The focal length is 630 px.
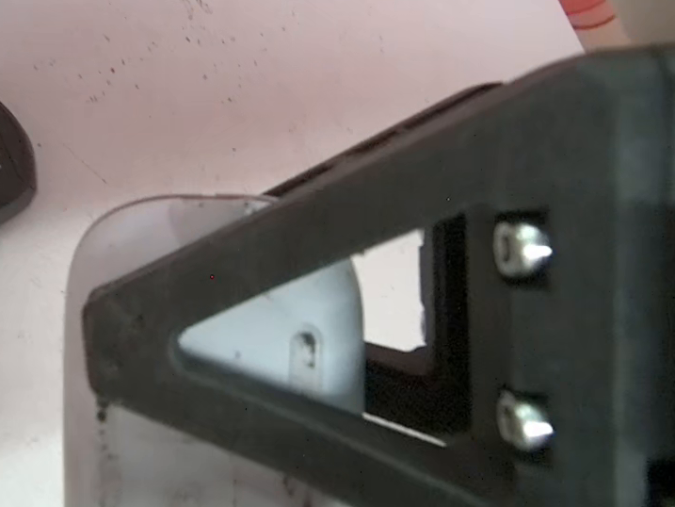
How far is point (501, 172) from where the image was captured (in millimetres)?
86

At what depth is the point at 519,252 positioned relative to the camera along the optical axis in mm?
87

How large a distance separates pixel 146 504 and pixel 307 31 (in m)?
0.350

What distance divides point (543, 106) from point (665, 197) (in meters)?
0.016

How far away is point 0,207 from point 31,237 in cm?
3.1

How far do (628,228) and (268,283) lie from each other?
0.045m

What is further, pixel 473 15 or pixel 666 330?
pixel 473 15

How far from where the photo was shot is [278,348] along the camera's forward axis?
0.347 feet

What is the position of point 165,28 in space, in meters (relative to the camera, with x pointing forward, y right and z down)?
(0.336, -0.096, -0.116)

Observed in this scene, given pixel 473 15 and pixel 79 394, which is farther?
pixel 473 15

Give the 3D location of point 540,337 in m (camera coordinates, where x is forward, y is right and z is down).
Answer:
(0.087, 0.024, 0.010)

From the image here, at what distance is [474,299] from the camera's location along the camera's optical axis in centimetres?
9.5

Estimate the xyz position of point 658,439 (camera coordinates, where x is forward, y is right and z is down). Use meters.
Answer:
(0.087, 0.037, 0.021)

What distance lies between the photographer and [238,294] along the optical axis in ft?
0.314

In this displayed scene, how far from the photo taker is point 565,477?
8.8 cm

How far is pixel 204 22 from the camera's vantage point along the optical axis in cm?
35.7

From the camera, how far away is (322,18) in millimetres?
425

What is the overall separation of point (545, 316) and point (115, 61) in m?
0.279

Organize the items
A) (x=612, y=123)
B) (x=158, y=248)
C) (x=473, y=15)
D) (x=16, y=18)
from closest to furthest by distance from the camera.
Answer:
(x=612, y=123) < (x=158, y=248) < (x=16, y=18) < (x=473, y=15)

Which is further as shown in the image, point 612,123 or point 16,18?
point 16,18

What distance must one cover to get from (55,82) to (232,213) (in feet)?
0.711

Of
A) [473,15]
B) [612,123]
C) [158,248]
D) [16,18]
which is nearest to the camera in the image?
[612,123]

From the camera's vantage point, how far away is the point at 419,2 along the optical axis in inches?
19.78
